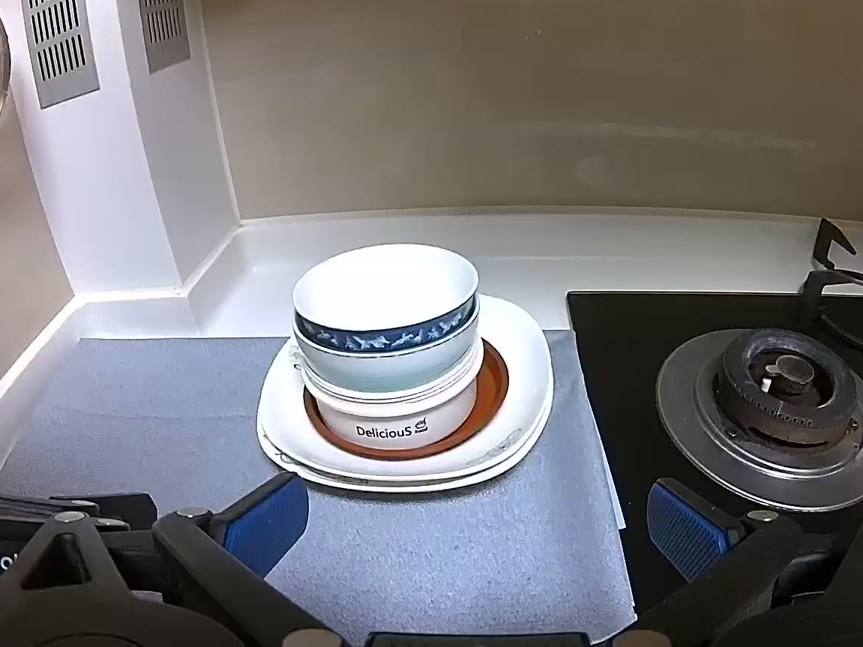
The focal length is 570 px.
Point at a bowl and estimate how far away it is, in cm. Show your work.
Pixel: (402, 370)
Edges: (307, 365), (475, 342)
Size in the image = sqrt((475 - 307)^2 + (365 - 342)^2) = 170 px
Real size: about 10.6 cm
Distance = focal length * real size / size in the image = 570 * 10.6 / 170 = 35.5 cm
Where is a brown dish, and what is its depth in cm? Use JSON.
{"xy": [465, 431], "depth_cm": 37.8}
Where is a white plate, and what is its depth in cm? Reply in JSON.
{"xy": [506, 326], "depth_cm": 46.4}
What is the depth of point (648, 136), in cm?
56.0
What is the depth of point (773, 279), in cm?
59.3
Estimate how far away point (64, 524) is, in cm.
7.4
